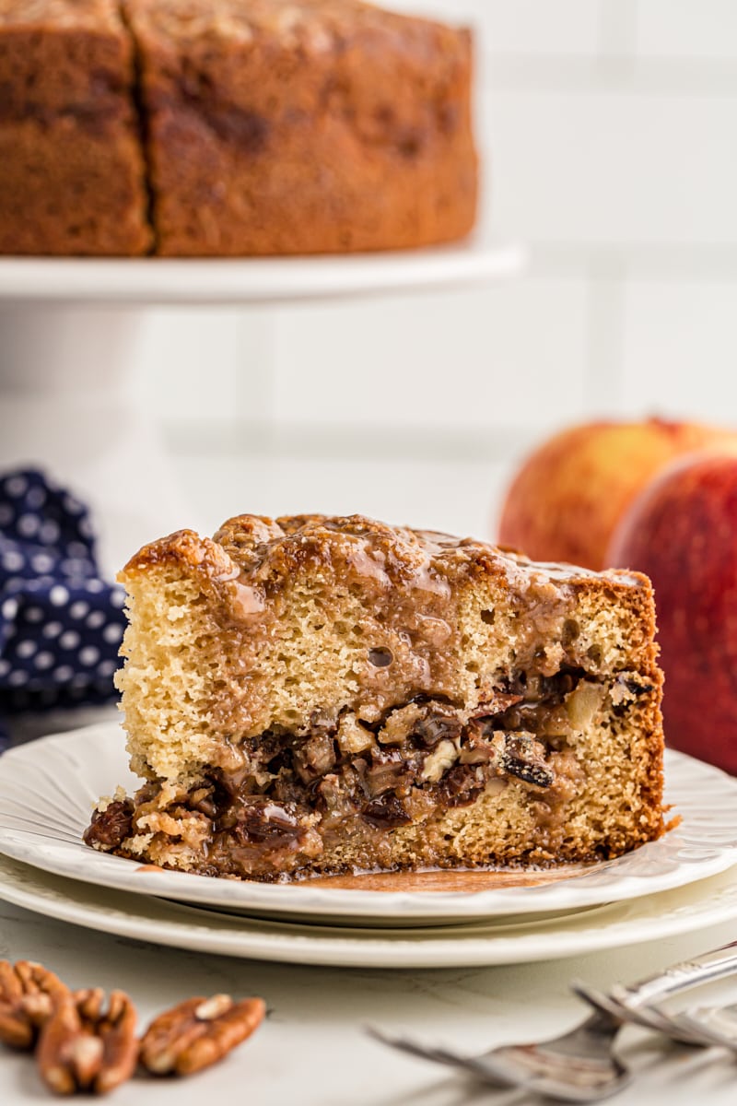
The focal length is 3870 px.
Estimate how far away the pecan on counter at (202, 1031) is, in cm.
68.3
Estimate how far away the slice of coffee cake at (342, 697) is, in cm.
74.0
